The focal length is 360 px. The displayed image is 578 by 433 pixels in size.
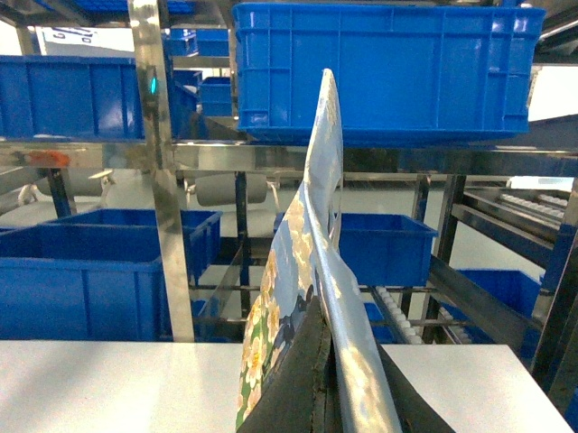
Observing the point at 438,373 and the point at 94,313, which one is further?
the point at 94,313

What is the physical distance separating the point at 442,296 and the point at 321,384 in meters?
1.10

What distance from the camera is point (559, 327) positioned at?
64.6 centimetres

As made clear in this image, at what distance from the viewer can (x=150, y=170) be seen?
52.4 centimetres

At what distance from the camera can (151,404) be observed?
0.52 meters

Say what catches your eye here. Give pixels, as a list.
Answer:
- bag (312, 207)

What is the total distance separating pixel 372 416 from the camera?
0.221ft

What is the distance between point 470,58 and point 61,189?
1320 mm

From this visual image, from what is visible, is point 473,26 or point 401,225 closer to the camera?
point 473,26

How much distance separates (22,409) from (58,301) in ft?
0.72

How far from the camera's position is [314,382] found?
0.07 m

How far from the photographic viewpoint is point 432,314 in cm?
139.5

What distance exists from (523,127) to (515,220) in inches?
20.94

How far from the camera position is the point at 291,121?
499 mm

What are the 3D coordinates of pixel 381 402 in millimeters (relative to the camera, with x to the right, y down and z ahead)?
(15, 32, 65)

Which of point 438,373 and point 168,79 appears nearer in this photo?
point 168,79

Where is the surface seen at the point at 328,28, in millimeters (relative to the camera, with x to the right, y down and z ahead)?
(40, -260, 475)

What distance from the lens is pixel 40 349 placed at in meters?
0.61
